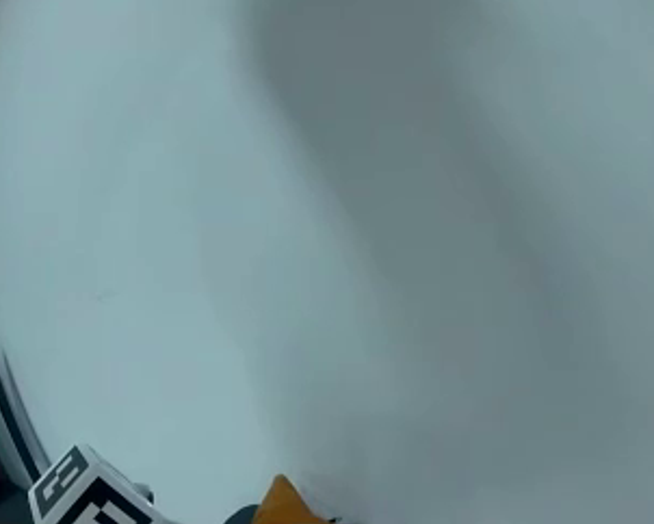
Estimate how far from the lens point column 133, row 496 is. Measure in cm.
16.7 cm
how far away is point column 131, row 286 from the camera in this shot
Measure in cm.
47.6 cm
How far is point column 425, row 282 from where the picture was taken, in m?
0.278 m
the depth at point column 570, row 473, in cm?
21.2 cm
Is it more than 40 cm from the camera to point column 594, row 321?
No
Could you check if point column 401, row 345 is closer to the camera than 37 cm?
Yes
